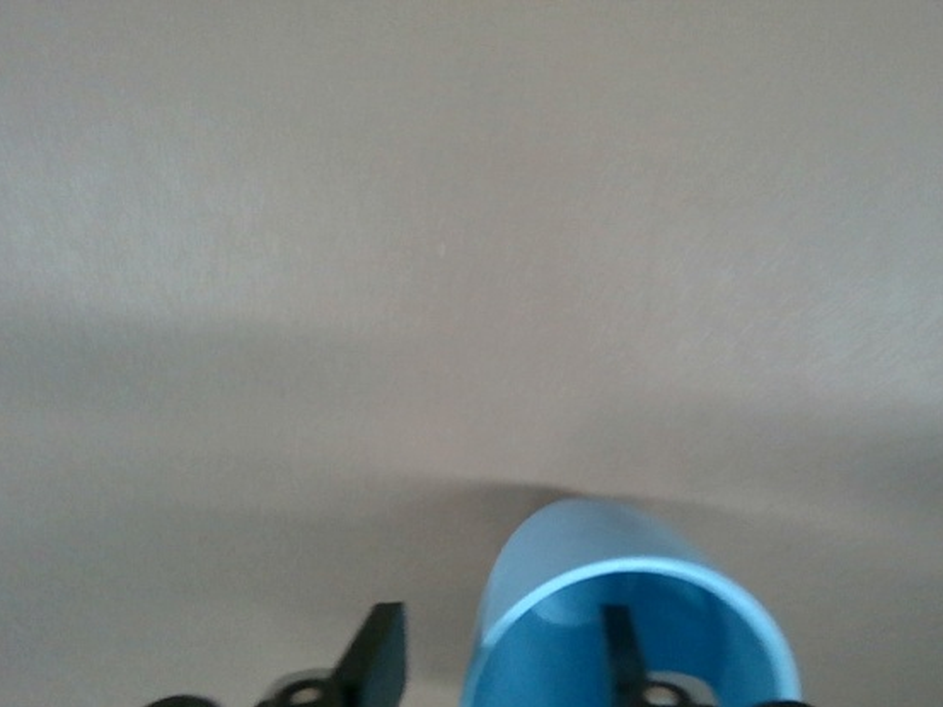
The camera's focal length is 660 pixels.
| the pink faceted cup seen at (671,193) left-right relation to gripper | No pink faceted cup in view |
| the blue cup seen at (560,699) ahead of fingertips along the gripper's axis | 0.038 metres |
